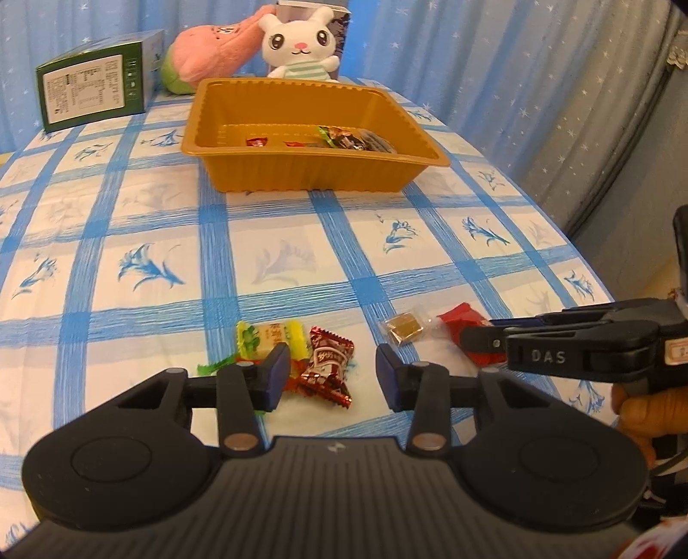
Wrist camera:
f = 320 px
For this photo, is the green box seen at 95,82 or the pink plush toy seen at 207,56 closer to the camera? green box
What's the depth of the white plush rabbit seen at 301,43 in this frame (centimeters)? 42.0
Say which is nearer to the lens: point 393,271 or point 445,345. point 445,345
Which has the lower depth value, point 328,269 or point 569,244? point 328,269
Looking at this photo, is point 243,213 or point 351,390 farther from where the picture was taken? point 243,213
